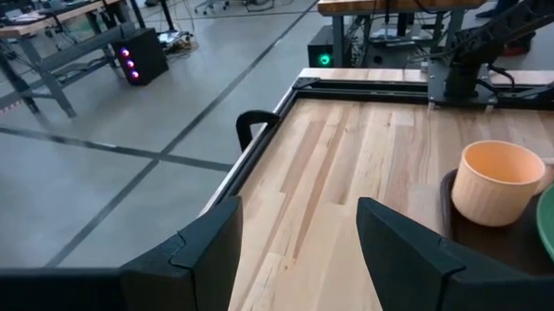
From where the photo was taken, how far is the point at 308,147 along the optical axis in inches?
23.87

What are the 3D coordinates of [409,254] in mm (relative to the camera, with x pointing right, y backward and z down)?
(33, -74, 25)

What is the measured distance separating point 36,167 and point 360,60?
269.4 centimetres

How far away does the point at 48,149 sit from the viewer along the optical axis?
8.445ft

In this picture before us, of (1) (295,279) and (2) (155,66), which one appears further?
(2) (155,66)

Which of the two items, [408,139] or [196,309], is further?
[408,139]

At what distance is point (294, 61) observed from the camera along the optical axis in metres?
3.242

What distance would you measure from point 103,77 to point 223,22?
2084 mm

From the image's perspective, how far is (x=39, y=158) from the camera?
247.2 cm

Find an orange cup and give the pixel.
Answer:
[497,180]

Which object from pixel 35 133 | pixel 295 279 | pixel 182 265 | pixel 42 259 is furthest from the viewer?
pixel 35 133

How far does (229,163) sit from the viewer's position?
2.038m

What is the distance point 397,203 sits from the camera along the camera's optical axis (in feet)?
1.517

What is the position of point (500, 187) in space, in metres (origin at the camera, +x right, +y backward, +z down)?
(0.264, -0.350, 0.038)

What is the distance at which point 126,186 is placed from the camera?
6.628 ft

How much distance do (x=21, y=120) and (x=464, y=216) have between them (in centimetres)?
399.9

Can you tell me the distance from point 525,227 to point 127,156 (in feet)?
7.927

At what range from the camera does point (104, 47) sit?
3.403 metres
